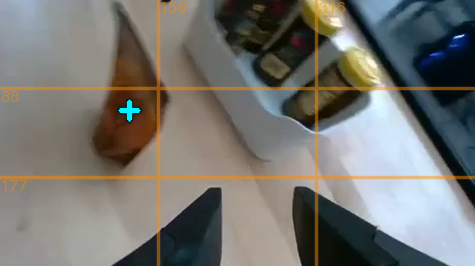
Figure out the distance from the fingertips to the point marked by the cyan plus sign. 162 millimetres.
